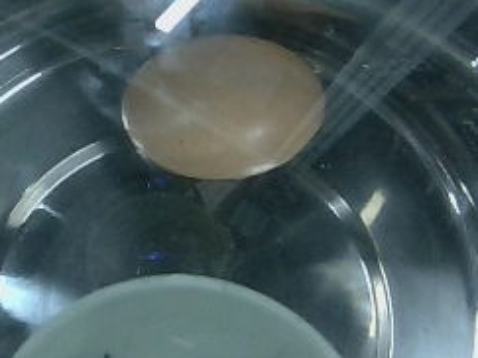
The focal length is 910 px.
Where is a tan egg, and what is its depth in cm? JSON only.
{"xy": [219, 105], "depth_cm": 26.8}
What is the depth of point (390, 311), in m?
0.29
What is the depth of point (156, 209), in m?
0.29
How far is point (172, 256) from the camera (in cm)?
29.1
